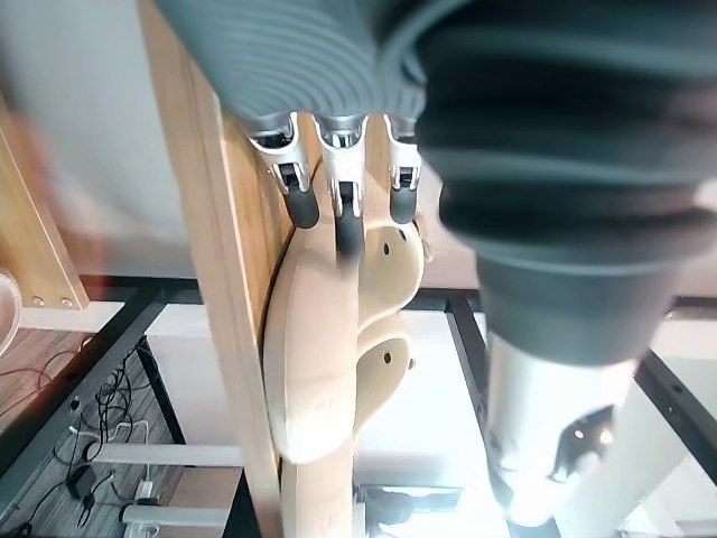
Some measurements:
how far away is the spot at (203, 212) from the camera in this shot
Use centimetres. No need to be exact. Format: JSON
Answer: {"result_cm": 9}
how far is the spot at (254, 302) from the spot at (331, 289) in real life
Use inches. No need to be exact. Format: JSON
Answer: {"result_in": 1}
